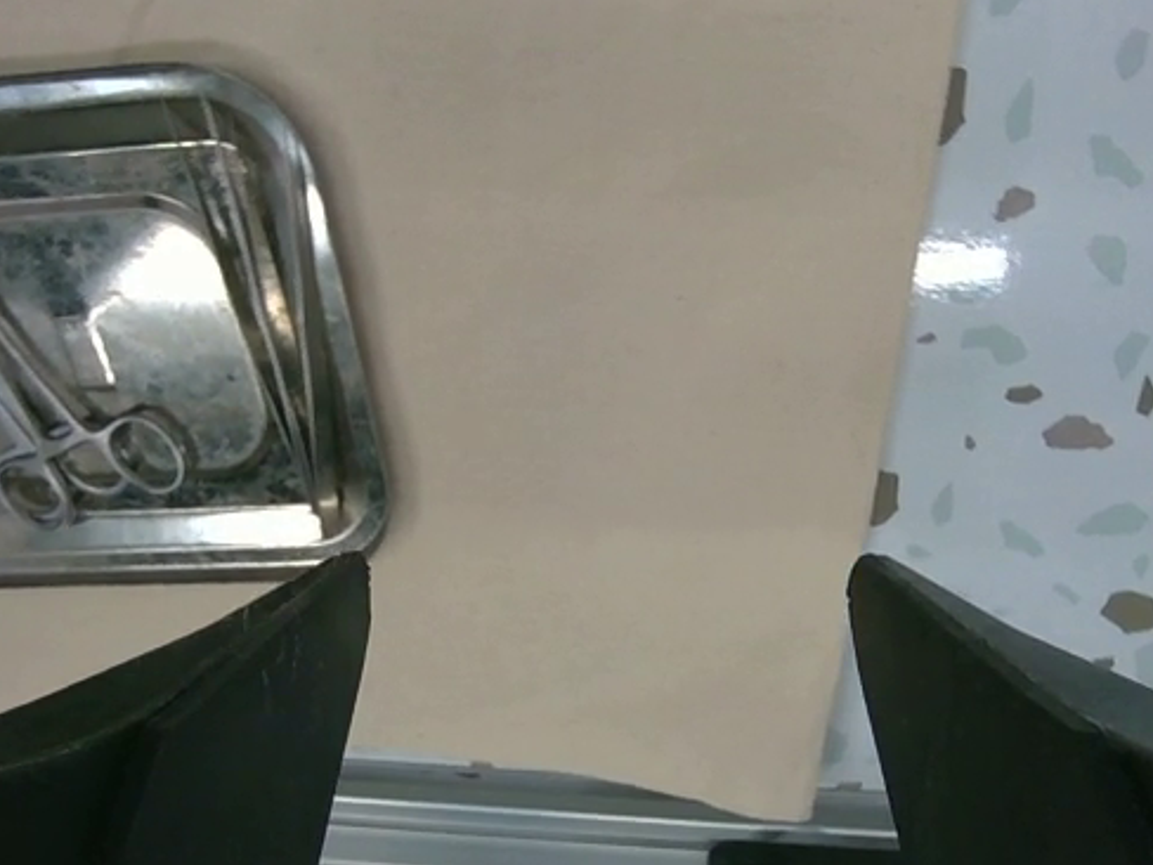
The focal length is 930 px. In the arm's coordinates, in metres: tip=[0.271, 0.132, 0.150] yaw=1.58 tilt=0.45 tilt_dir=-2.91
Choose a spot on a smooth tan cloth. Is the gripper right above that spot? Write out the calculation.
Smooth tan cloth: pixel (622, 119)
Spot straight below the gripper: (660, 325)
Error right in the picture ~ -0.011 m
Error up in the picture ~ 0.058 m
Picture right, in the arm's axes = (cos(yaw), sin(yaw)) = (cos(1.58), sin(1.58)) = (-0.009, 1.000)
Picture up, in the arm's axes = (-sin(yaw), cos(yaw)) = (-1.000, -0.009)
Move = error right * picture right + error up * picture up = -0.011 * (-0.009, 1.000) + 0.058 * (-1.000, -0.009) = (-0.058, -0.012) m
Target = tip + move = (0.271, 0.132) + (-0.058, -0.012) = (0.213, 0.120) m
Length of the move = sqrt((-0.058)**2 + (-0.012)**2) = 0.059 m
Lined up (within 0.02 m)? 0.059 >= 0.02, so no
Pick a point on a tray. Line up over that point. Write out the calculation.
Tray: pixel (133, 211)
Spot straight below the gripper: (660, 325)
Error right in the picture ~ -0.154 m
Error up in the picture ~ 0.031 m
Picture right, in the arm's axes = (cos(yaw), sin(yaw)) = (cos(1.58), sin(1.58)) = (-0.009, 1.000)
Picture up, in the arm's axes = (-sin(yaw), cos(yaw)) = (-1.000, -0.009)
Move = error right * picture right + error up * picture up = -0.154 * (-0.009, 1.000) + 0.031 * (-1.000, -0.009) = (-0.030, -0.154) m
Target = tip + move = (0.271, 0.132) + (-0.030, -0.154) = (0.241, -0.022) m
Length of the move = sqrt((-0.030)**2 + (-0.154)**2) = 0.157 m
Lined up before the move (within 0.02 m)? 0.157 >= 0.02, so no
